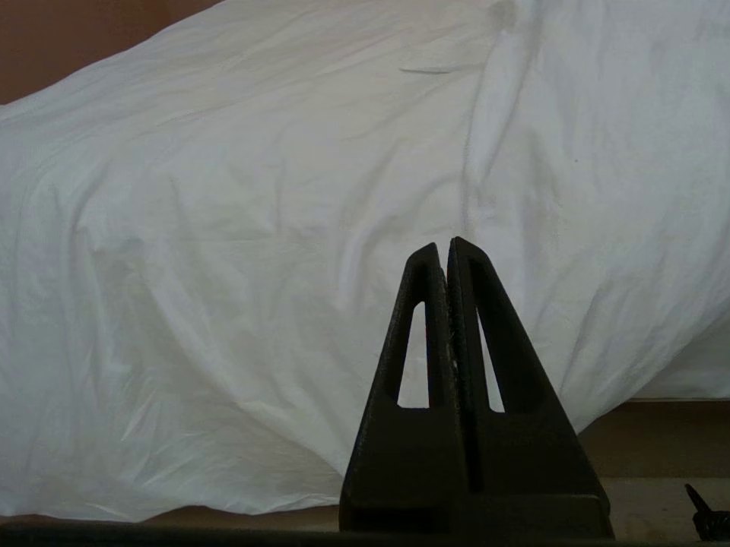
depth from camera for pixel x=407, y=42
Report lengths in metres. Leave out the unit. 0.728
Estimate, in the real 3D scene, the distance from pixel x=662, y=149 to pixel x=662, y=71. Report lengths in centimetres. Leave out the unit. 7.7
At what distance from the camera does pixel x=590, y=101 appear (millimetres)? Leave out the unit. 405
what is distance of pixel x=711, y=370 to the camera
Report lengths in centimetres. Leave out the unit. 47.7
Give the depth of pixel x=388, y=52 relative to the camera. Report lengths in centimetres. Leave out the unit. 69.2
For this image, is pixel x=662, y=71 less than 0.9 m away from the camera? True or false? true
